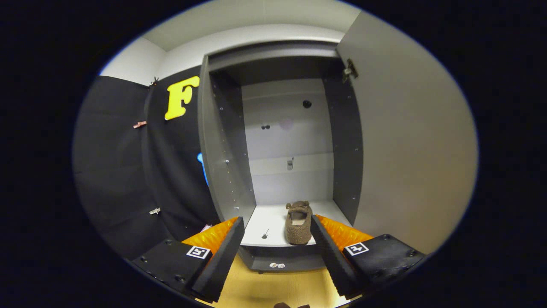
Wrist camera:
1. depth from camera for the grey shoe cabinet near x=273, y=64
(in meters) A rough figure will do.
0.32 m
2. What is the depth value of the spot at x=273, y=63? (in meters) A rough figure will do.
0.32 m
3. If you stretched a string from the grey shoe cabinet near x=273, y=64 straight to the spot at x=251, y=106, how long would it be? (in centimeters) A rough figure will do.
25 cm
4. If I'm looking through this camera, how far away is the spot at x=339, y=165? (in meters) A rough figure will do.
0.48 m
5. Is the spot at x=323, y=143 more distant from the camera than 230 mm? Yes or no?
yes
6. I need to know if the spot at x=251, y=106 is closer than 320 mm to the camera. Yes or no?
no
